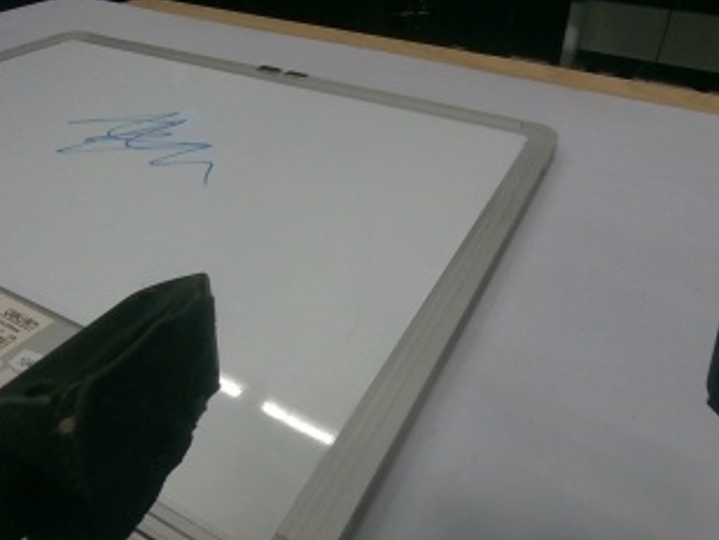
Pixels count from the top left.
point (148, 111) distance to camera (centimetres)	35.7
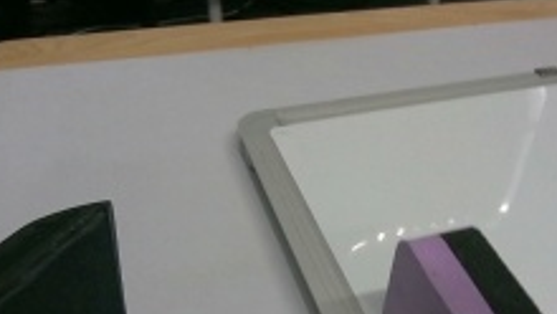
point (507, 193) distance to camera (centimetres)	27.5
